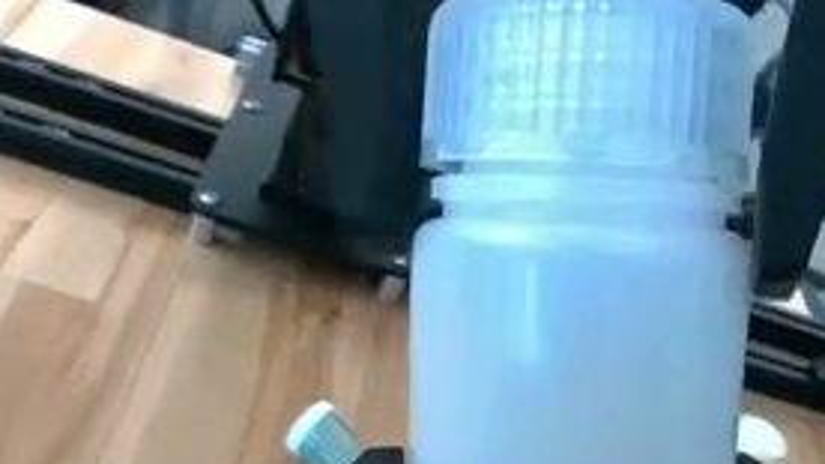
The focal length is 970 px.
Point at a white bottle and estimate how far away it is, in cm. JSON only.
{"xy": [581, 264], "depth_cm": 8.7}
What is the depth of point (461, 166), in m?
0.093
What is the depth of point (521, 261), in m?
0.088
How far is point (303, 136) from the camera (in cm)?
51.4
